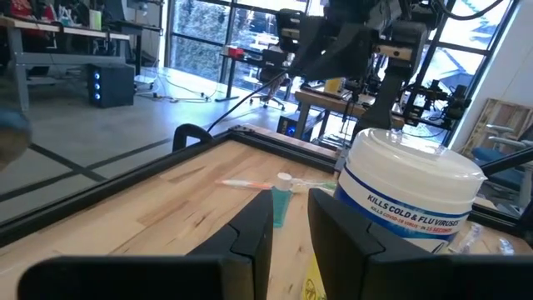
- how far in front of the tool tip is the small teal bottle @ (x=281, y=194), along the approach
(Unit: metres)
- 0.267 m
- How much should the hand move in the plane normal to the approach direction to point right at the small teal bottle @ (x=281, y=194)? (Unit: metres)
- right: 0.010 m and down: 0.144 m
